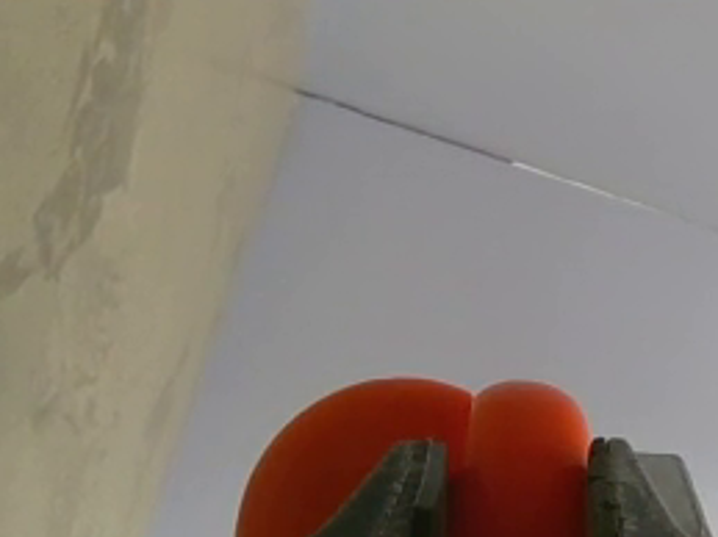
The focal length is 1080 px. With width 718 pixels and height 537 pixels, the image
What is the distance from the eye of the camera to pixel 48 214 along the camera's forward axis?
0.317 metres

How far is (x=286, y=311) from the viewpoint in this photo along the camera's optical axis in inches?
36.16

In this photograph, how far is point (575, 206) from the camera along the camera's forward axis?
38.70 inches

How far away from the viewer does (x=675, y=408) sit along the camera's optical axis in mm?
936

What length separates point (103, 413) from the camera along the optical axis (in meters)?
0.502

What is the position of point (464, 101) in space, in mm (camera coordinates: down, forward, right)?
(-140, 904, 89)

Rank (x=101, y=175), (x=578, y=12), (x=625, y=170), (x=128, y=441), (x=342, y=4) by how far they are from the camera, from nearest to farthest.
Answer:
(x=101, y=175)
(x=128, y=441)
(x=578, y=12)
(x=342, y=4)
(x=625, y=170)

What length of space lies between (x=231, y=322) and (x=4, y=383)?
1.912ft

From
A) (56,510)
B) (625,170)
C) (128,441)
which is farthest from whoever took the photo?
(625,170)

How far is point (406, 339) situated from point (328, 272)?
0.086m

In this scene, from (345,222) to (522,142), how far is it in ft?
0.555

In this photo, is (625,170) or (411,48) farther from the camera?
(625,170)

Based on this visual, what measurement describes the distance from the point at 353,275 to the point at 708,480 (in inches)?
14.20

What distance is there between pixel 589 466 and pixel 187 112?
0.358 m

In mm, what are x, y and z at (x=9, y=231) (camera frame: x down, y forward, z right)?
(-9, 288, -85)

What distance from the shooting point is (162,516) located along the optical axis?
2.821 ft

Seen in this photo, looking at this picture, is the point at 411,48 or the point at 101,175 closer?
the point at 101,175

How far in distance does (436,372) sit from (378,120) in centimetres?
23.4

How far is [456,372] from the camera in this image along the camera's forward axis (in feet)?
3.024

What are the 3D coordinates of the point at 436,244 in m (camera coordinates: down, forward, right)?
(-0.021, 0.954, 0.070)

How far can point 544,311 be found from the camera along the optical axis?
3.110ft

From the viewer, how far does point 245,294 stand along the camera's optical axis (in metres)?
0.918

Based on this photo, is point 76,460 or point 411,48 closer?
point 76,460
